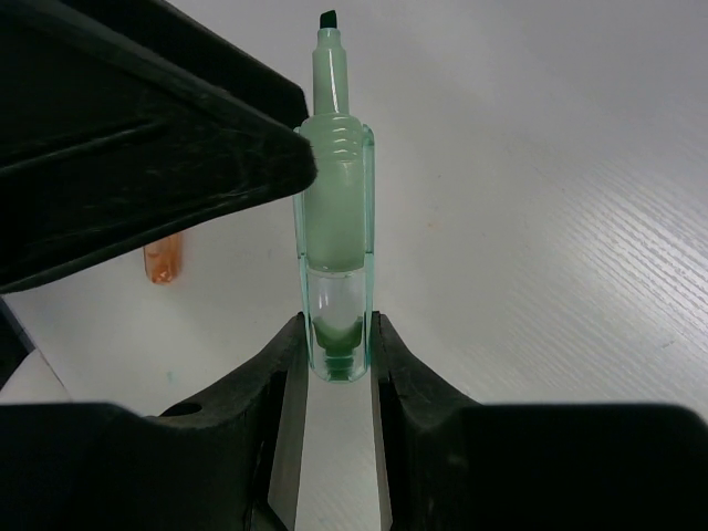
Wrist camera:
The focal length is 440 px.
Depth-wise, the spot at pixel (267,387) or the spot at pixel (332,285): which comes first? Use a full sentence.
Of the spot at pixel (332,285) and the spot at pixel (267,387), the one nearer the lens is the spot at pixel (267,387).

So how far away from us is the spot at pixel (520,202) in this picture in inches? Use a full sentence.
Seen from the camera, the spot at pixel (520,202) lies at a depth of 8.7 inches.

How long would a straight line from the spot at pixel (188,41) to the spot at pixel (618,107) be in inches? Use a full sentence.
Measured in 3D, the distance from the spot at pixel (188,41) to the spot at pixel (618,107) is 7.6 inches.

camera distance: the spot at pixel (124,335) less than the spot at pixel (366,343)? (yes/no)
No

depth of the spot at pixel (618,107)
(in inches) Use a full sentence.
The distance between the lens and the spot at pixel (618,107) is 8.2 inches.

